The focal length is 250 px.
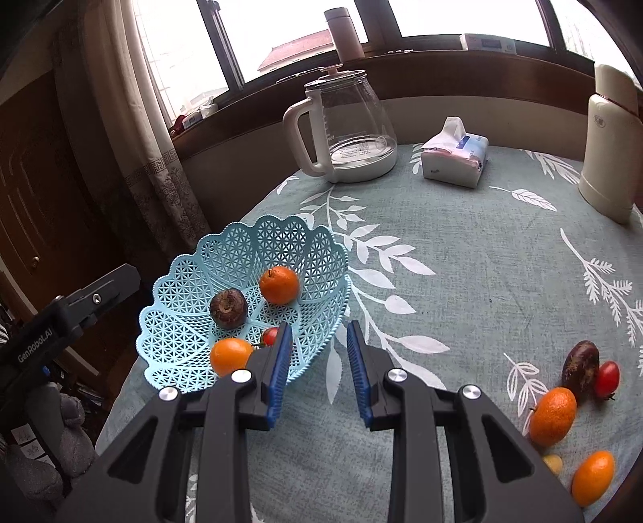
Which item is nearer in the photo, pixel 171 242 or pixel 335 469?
pixel 335 469

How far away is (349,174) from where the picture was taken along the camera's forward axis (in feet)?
1.32

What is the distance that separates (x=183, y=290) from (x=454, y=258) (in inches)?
11.77

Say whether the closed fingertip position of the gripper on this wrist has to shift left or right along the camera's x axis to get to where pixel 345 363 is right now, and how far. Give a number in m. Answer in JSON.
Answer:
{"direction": "right", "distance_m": 0.020}

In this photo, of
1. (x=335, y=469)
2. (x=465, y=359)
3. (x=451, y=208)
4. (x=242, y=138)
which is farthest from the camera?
(x=242, y=138)

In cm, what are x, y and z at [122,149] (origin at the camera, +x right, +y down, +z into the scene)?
(-83.7, -49.2, 71.3)

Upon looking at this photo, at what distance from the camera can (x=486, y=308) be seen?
0.18 m

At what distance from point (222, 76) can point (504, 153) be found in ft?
3.19

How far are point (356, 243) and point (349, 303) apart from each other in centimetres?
8.5

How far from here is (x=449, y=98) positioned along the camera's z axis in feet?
1.35

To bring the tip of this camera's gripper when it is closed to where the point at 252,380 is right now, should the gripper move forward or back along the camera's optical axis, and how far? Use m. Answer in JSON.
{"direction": "back", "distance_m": 0.054}

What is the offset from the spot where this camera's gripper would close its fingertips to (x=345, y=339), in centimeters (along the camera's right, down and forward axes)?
(2.1, 2.6, 7.3)

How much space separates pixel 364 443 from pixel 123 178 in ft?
4.36

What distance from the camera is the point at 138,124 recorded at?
2.020ft

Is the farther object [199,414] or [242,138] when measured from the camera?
[242,138]

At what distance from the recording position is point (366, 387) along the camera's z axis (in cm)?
7.3

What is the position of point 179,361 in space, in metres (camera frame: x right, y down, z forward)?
(-0.134, 0.092, 0.197)

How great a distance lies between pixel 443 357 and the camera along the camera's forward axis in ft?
0.54

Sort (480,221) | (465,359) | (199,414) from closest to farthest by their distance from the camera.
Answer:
1. (199,414)
2. (465,359)
3. (480,221)

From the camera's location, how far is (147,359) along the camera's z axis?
0.559 ft

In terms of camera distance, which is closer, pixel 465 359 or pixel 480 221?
pixel 465 359

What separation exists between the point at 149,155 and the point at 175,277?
30.26 inches

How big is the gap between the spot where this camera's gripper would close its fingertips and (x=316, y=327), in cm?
7.9

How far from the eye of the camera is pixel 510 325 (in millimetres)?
156

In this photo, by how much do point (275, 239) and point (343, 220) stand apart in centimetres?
9.9

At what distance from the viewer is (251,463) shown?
135mm

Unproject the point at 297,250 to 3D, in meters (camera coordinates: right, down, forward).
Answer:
(-0.023, -0.017, 0.267)
